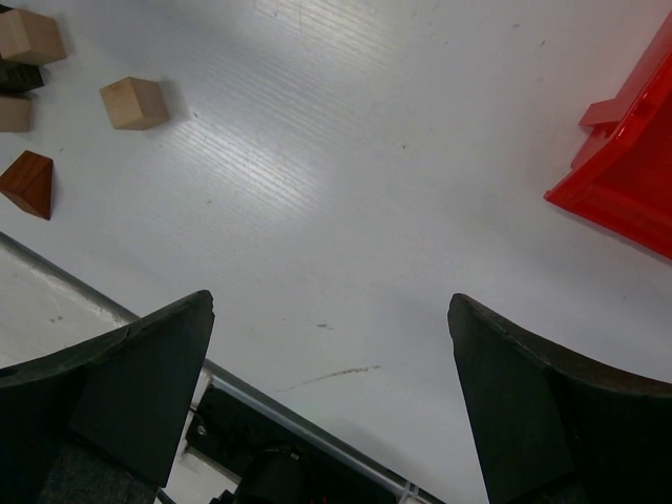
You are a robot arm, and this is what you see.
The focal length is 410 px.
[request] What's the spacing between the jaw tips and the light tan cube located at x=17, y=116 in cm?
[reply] 36.0 centimetres.
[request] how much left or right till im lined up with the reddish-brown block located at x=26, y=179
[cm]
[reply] Left 26.9 centimetres.
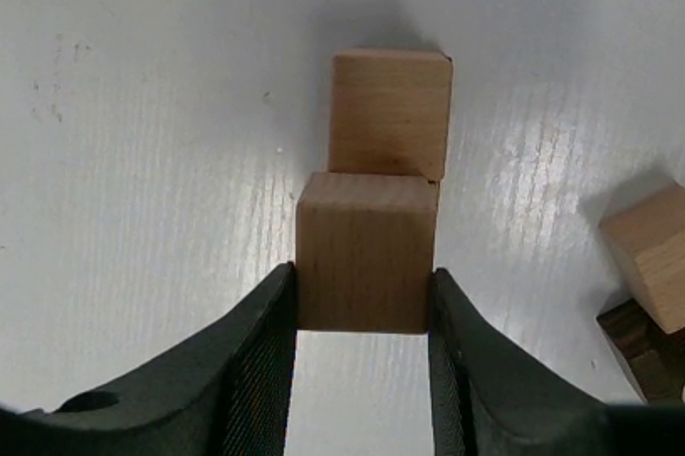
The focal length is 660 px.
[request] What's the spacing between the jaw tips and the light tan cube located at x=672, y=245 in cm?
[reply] 9.8 centimetres.
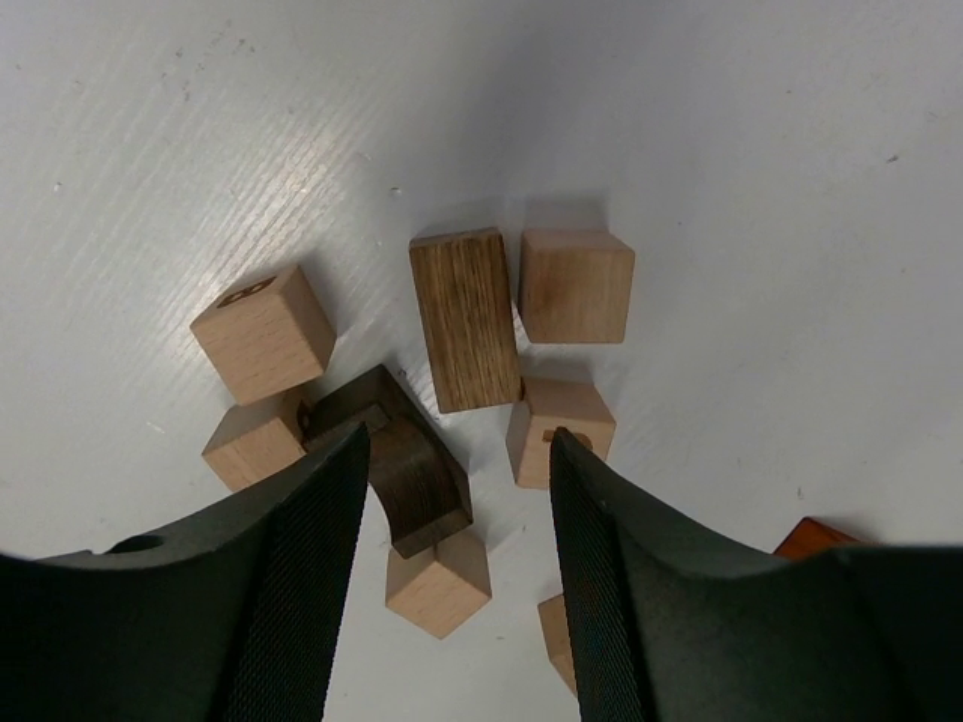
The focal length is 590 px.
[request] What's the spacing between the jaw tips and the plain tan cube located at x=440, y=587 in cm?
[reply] 9.6 centimetres.
